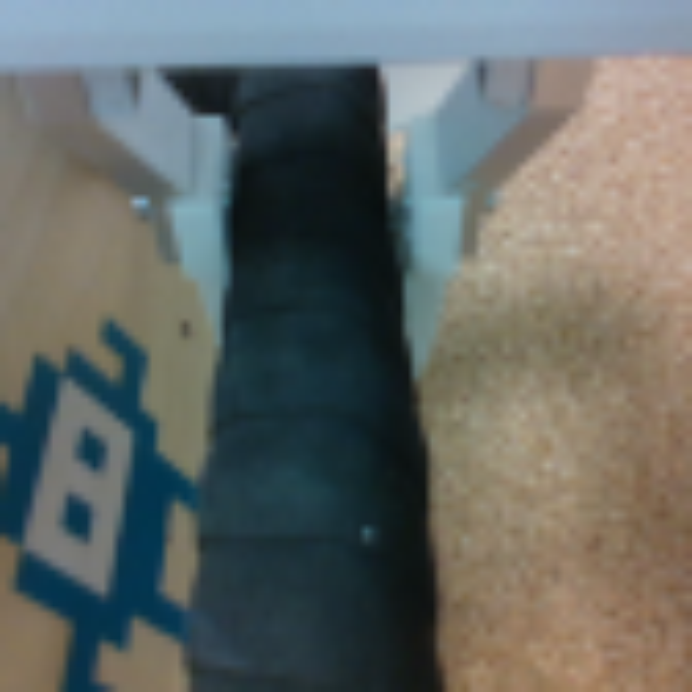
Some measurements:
From where the picture was taken, the point at (292, 218) is about six inches away.
The estimated depth of the point at (605, 160) from the camera is thirteen inches.
Of the point at (457, 391) and the point at (308, 383), the more remote from the camera is the point at (457, 391).
Between the point at (490, 556) and the point at (589, 234), the more distant from the lens is the point at (589, 234).
Relative to the camera, the point at (350, 251) sits at a depth of six inches.
